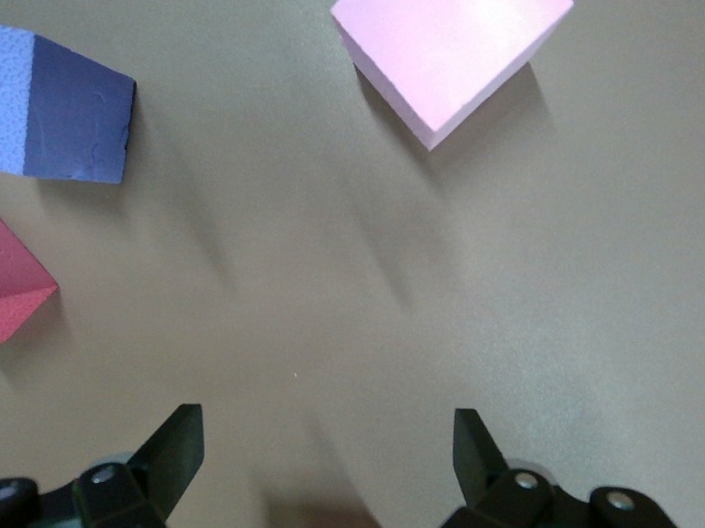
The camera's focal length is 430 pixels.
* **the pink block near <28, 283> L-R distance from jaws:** Left 17.8 centimetres.
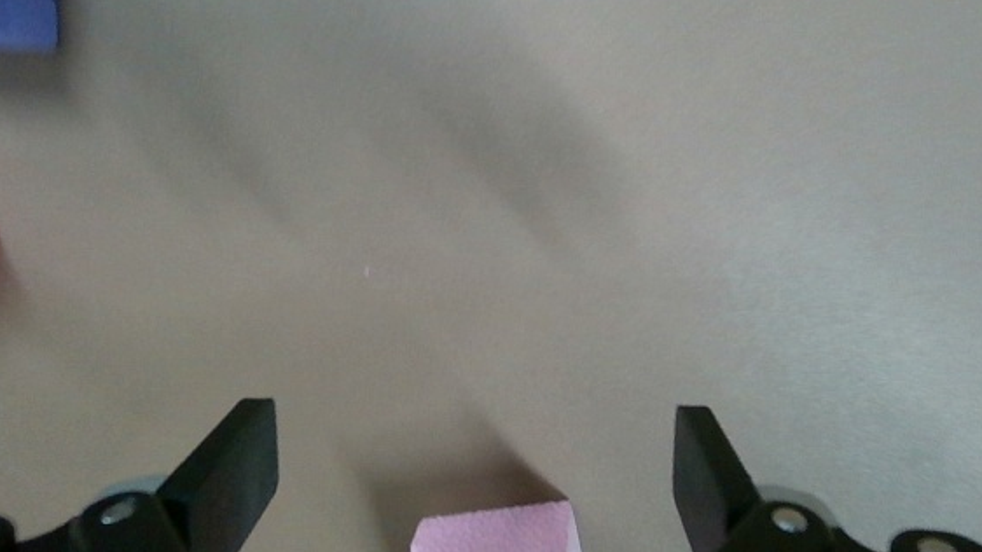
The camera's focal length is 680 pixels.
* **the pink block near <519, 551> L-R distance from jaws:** Right 1.0 centimetres.
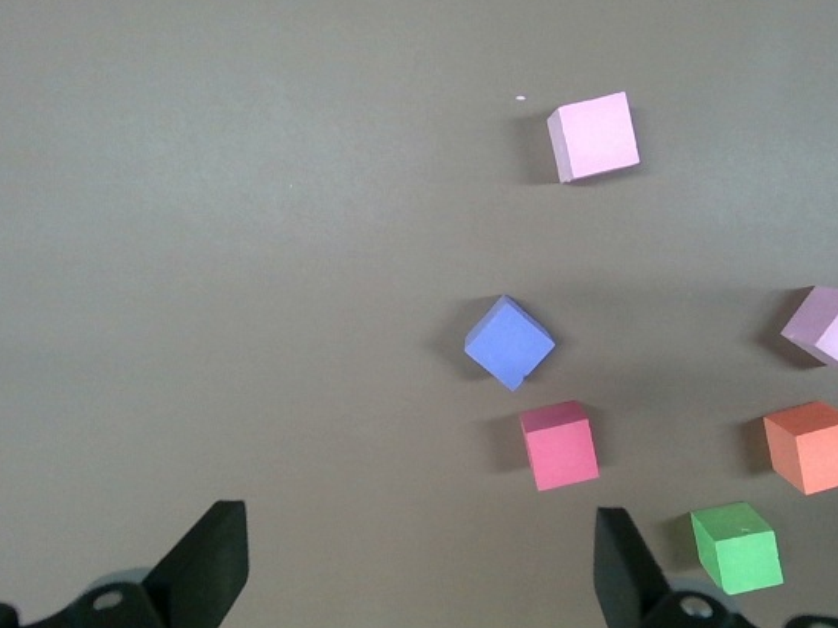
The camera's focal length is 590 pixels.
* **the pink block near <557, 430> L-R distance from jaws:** Right 10.1 centimetres.
